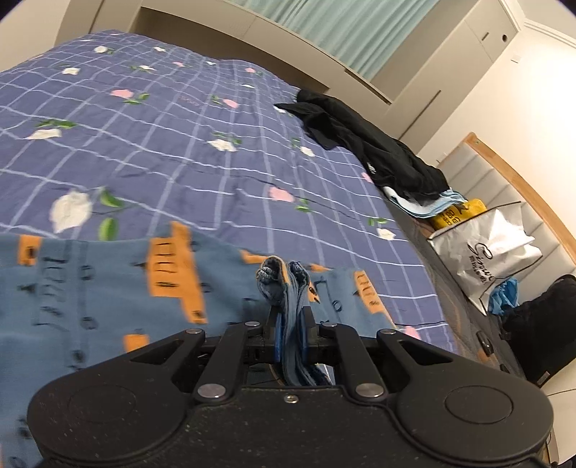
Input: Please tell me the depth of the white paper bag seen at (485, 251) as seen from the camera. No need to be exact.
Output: ~67 centimeters
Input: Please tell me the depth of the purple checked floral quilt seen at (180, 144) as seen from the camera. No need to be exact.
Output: ~36 centimeters
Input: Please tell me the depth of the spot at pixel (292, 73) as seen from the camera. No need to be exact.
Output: ~152 centimeters
